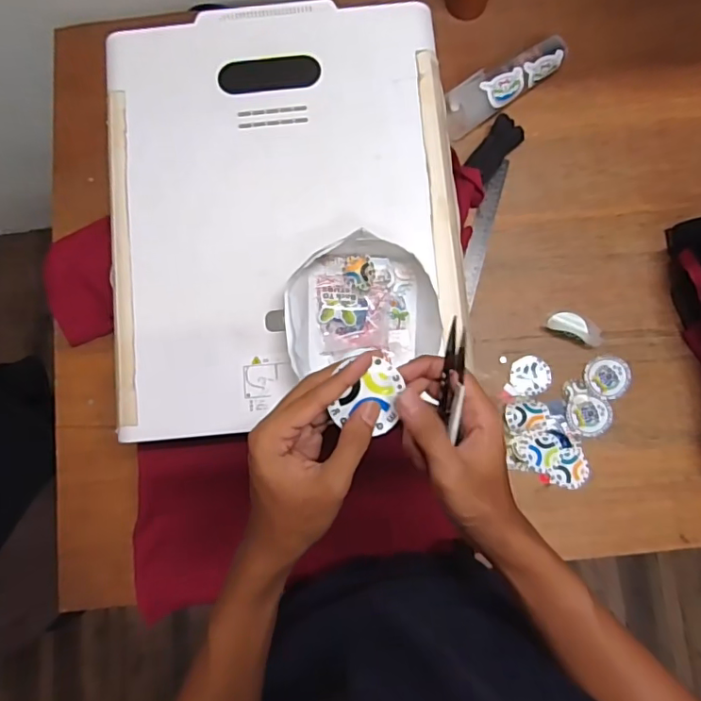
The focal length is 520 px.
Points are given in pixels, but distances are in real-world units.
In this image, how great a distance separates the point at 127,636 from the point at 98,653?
0.094 m

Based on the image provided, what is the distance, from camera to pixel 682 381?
0.736m

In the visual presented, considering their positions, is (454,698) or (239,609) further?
(239,609)

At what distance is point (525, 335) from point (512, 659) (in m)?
0.474

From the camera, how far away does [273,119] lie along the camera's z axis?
0.627 m

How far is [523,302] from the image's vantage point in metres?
0.765

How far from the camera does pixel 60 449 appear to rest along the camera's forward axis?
721 millimetres

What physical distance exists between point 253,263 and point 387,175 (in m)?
0.187

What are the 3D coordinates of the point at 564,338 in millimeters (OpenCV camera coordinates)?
(302, -17, 747)

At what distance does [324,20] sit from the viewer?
2.119 ft

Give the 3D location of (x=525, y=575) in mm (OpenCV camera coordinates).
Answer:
(123, 159, 368)

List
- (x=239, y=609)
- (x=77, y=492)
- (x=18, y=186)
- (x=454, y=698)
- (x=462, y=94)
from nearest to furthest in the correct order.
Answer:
1. (x=454, y=698)
2. (x=239, y=609)
3. (x=77, y=492)
4. (x=462, y=94)
5. (x=18, y=186)

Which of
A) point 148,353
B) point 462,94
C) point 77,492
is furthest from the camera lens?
point 462,94

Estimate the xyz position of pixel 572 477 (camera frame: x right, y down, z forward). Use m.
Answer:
(0.301, 0.173, 0.715)

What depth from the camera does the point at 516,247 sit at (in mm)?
775

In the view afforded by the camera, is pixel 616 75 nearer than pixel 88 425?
No

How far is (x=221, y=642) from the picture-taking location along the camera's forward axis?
0.356 m

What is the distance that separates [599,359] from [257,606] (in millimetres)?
583

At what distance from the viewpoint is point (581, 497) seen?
712mm

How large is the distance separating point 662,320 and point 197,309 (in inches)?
25.07

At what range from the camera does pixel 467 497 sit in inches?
13.94

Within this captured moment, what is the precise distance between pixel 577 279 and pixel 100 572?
774mm

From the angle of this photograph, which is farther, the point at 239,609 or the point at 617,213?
the point at 617,213
